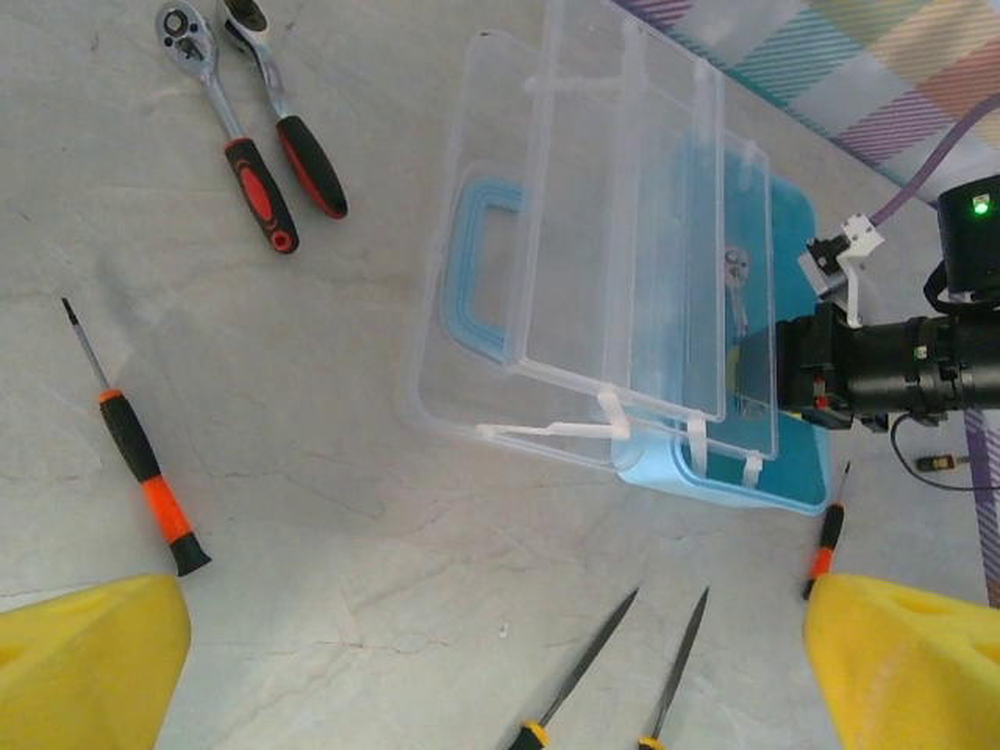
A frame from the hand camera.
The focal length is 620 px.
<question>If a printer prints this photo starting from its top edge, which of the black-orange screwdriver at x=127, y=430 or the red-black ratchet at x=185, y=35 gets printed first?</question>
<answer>the red-black ratchet</answer>
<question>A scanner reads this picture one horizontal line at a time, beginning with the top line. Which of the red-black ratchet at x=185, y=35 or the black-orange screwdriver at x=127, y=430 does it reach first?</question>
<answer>the red-black ratchet</answer>
